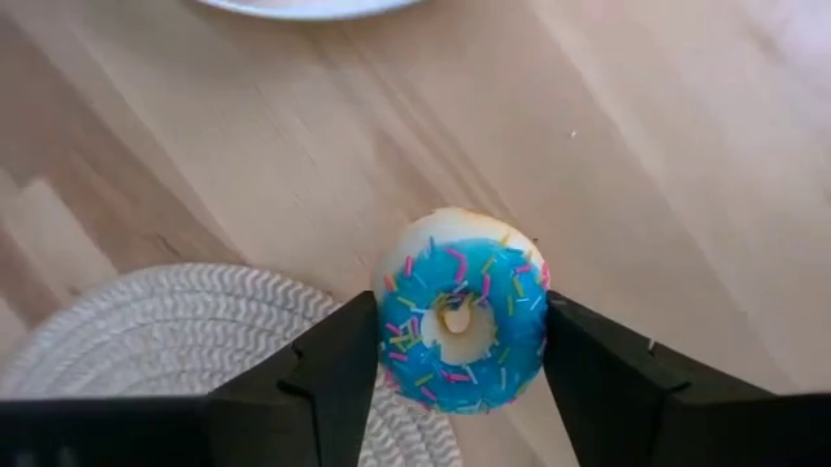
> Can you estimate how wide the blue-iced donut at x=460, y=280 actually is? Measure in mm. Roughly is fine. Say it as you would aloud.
Thirty-eight millimetres
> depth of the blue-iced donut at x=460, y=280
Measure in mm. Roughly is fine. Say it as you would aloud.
Ninety-six millimetres
